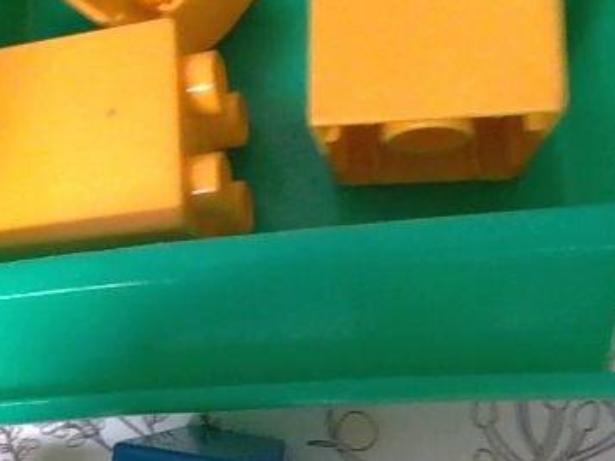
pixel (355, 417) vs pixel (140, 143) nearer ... pixel (140, 143)
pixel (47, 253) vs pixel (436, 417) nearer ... pixel (47, 253)
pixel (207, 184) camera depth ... 3.8 in
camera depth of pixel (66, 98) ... 3.8 in
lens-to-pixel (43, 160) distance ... 3.7 in
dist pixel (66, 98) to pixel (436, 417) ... 3.1 in
